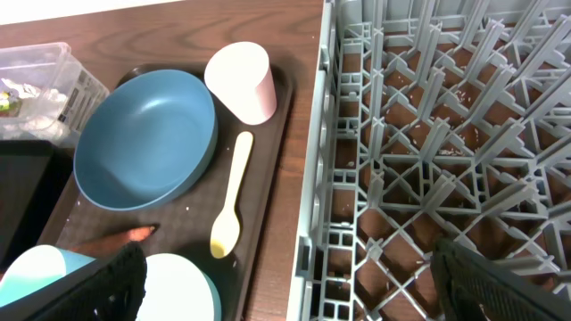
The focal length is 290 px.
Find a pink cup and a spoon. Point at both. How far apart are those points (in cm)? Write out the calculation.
Pink cup: pixel (238, 79), depth: about 33.0 cm
Spoon: pixel (225, 234), depth: about 33.0 cm
Offset across the image: about 17.8 cm
Depth offset = 33.0 - 33.0 = 0.0 cm
Distance = sqrt(offset across the image^2 + depth offset^2) = sqrt(17.8^2 + 0.0^2) = 17.8 cm
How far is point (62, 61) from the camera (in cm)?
39.7
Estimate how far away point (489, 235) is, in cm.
27.8
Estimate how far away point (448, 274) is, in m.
0.09
